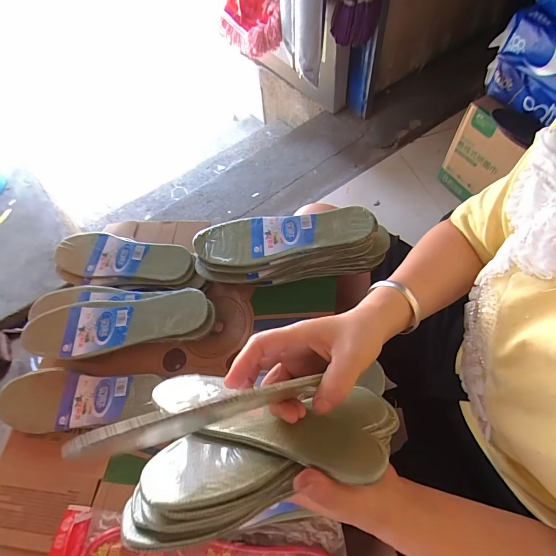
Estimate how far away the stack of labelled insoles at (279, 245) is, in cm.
48.3
